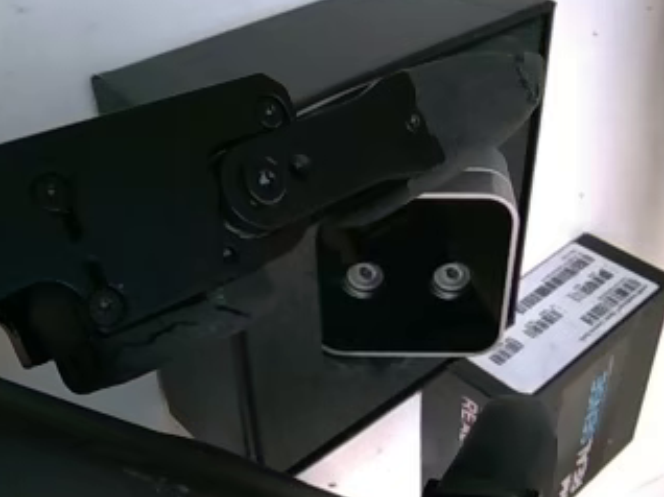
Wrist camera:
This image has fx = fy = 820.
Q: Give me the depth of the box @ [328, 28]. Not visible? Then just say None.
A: 165 millimetres
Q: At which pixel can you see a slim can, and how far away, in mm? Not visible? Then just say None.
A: None
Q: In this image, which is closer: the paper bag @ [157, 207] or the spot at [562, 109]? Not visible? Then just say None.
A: None
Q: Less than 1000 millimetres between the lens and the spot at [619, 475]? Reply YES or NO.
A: YES
